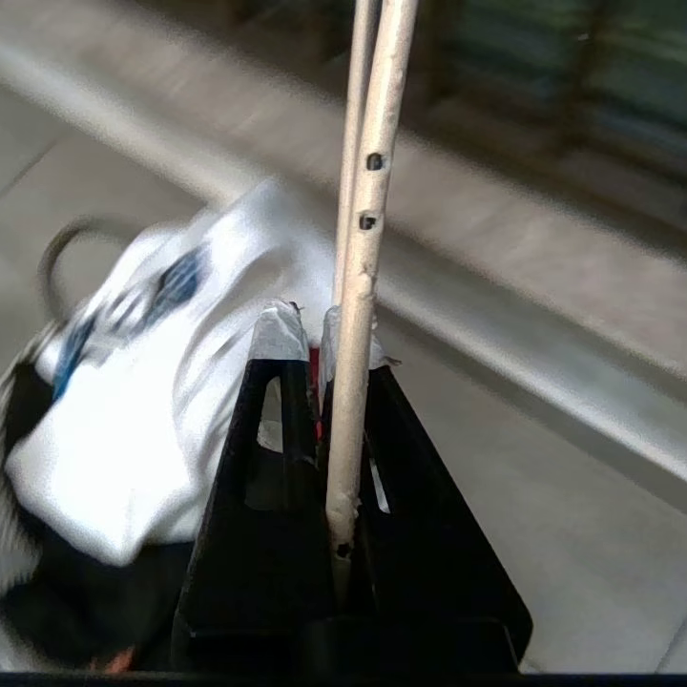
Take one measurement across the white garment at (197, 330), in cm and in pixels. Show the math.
Real span ≈ 29.9 cm
Opposite edges: (65, 537), (286, 194)
Apparent span = √((286 − 65)² + (537 − 194)²) = 408 px
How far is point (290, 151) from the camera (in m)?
0.672
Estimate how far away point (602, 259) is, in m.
0.534
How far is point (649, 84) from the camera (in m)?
0.481
